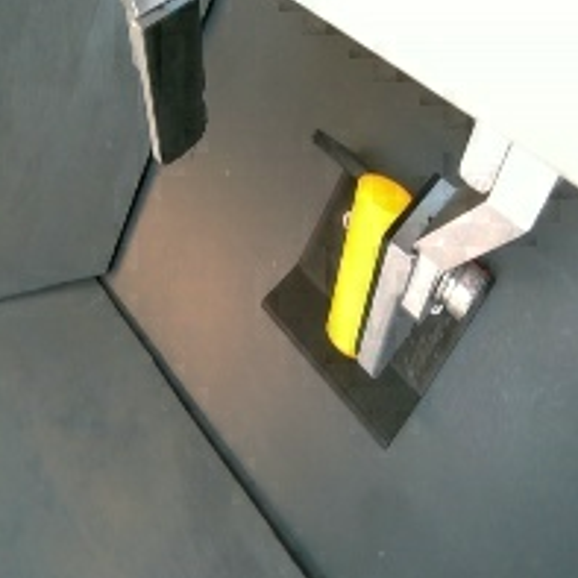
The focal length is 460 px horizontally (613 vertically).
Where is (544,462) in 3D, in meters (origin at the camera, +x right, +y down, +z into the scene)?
(0.162, 0.083, 0.302)

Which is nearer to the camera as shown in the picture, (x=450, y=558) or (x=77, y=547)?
(x=450, y=558)

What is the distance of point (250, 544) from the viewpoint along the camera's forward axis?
1.223ft

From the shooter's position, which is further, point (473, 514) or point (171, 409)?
point (171, 409)

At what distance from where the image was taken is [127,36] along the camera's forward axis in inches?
15.45

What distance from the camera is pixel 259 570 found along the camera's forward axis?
1.198 feet

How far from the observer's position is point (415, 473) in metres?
0.338

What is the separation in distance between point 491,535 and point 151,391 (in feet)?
0.961

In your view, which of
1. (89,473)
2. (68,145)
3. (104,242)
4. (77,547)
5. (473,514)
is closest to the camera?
(473,514)

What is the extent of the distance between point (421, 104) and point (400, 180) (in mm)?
41

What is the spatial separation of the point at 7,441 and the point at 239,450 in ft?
0.704

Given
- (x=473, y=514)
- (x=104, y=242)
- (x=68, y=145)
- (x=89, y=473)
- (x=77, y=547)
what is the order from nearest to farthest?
1. (x=473, y=514)
2. (x=77, y=547)
3. (x=89, y=473)
4. (x=68, y=145)
5. (x=104, y=242)

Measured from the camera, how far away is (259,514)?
15.08 inches

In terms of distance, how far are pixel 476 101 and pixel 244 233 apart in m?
0.324

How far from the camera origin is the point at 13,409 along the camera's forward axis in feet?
1.334

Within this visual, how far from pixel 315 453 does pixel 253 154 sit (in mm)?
194

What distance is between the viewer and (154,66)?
14.0 cm

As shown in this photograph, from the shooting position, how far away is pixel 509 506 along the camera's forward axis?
0.312m

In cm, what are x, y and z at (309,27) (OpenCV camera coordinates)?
(1.5, -15.2, 36.4)

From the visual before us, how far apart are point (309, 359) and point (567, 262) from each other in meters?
0.168

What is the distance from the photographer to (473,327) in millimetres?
319

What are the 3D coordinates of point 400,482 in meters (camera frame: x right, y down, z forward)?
(0.082, 0.108, 0.343)

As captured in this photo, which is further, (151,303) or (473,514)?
(151,303)
